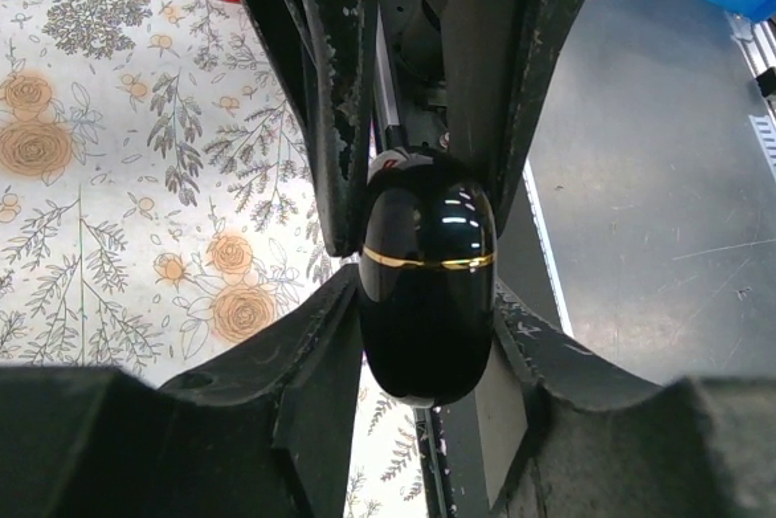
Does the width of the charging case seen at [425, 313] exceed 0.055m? No.
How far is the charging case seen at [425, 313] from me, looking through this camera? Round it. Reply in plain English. Its depth is about 0.09m.
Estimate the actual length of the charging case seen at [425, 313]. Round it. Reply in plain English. My estimate is 0.05m.
